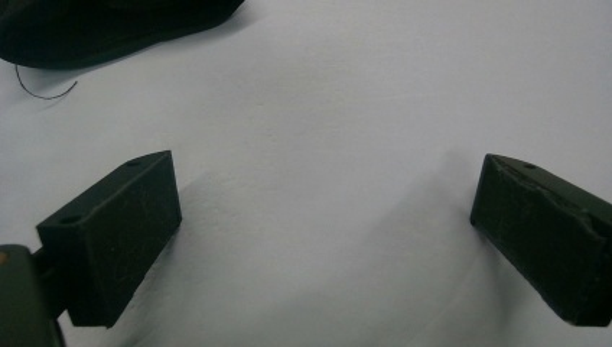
[INFO] nearer of the spot at pixel (422,110) and the spot at pixel (95,330): the spot at pixel (95,330)
[INFO] the spot at pixel (404,139) z-depth: 11.3 centimetres
[INFO] distant one of the spot at pixel (419,245), the spot at pixel (211,83): the spot at pixel (211,83)
[INFO] the spot at pixel (521,265) distance to camera: 7.2 centimetres
[INFO] the spot at pixel (38,23) z-depth: 10.8 centimetres
[INFO] true distance the spot at pixel (419,245) to the spot at pixel (95,330): 9.2 centimetres
